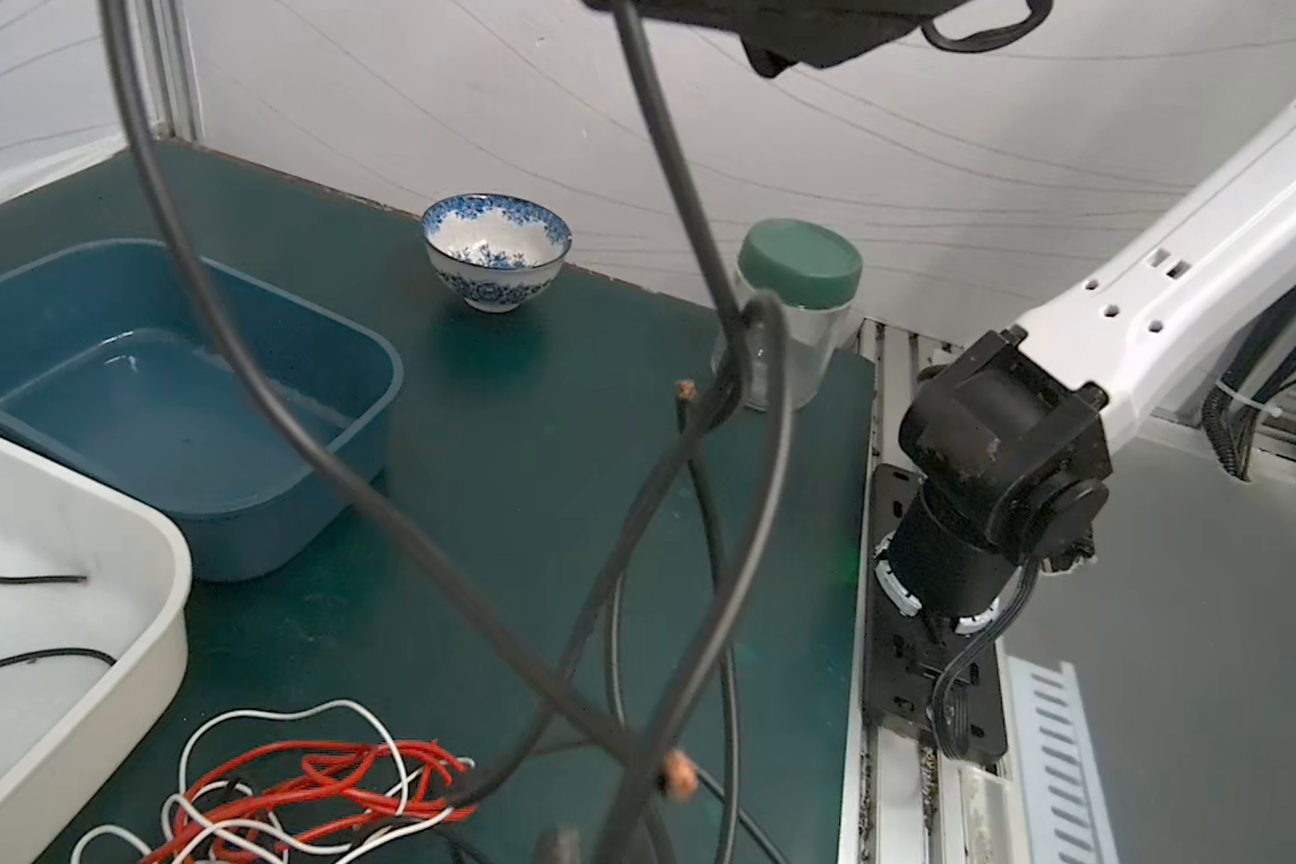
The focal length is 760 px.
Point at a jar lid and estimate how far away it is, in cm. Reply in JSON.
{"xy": [798, 260], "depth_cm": 50.3}
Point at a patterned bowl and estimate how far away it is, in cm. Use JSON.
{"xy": [497, 241], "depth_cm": 64.6}
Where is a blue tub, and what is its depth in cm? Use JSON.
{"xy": [67, 354], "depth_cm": 48.6}
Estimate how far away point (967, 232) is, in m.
0.622
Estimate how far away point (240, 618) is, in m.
0.381
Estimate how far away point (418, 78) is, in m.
0.707
